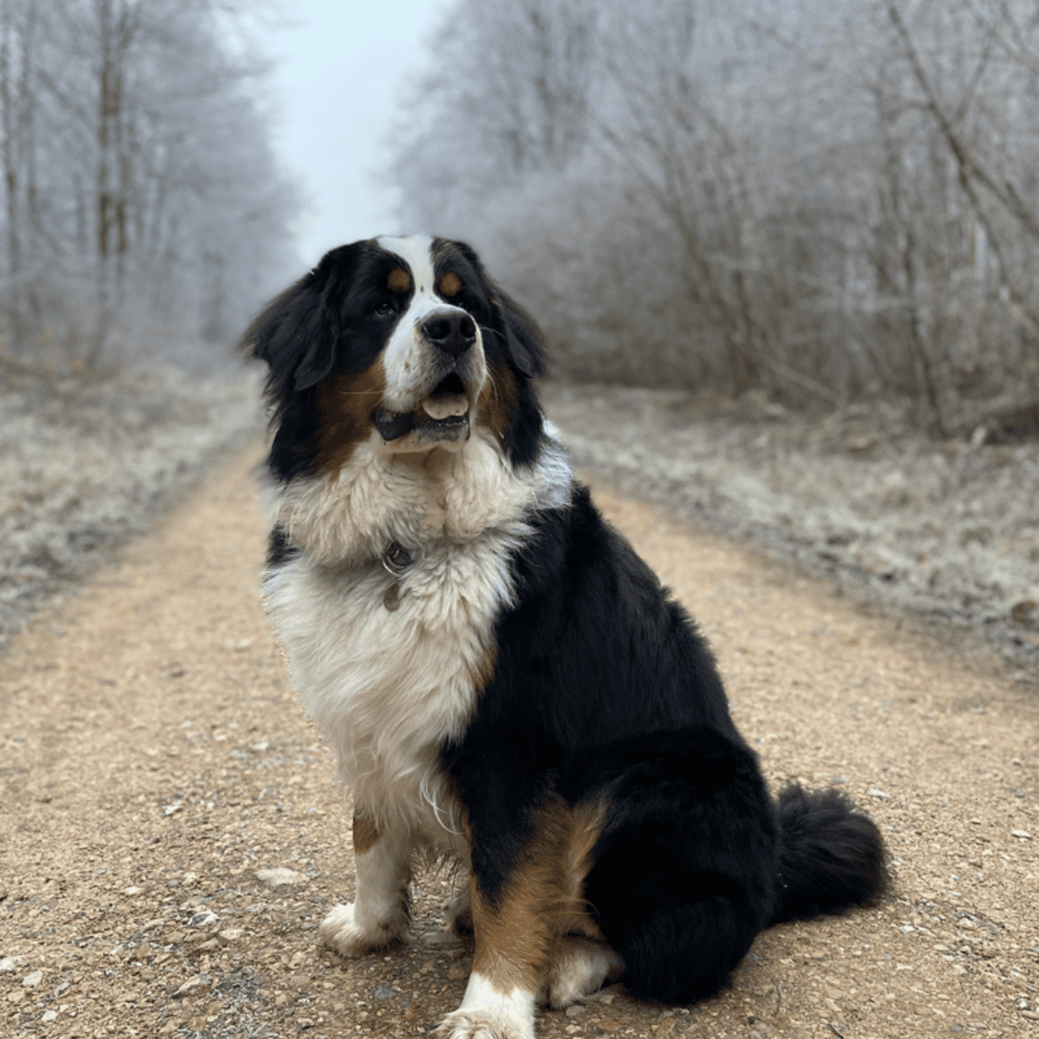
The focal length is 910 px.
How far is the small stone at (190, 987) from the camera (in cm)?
260.4
